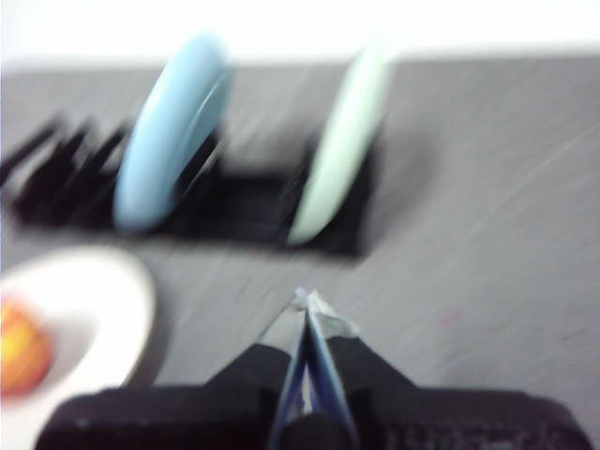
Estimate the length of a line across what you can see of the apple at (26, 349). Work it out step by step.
Real span ~ 6.3 cm
Edge pixels: (26, 311), (26, 396)
Span in the image = 396 - 311 = 85 px
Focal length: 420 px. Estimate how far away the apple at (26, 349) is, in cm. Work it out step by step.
Depth = focal length * real span / span in the image = 420 * 6.3 / 85 = 31.1 cm
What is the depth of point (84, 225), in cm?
45.9
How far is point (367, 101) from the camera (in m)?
0.289
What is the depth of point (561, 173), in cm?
45.3
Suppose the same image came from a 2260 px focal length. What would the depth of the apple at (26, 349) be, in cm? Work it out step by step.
Depth = focal length * real span / span in the image = 2260 * 6.3 / 85 = 167.5 cm
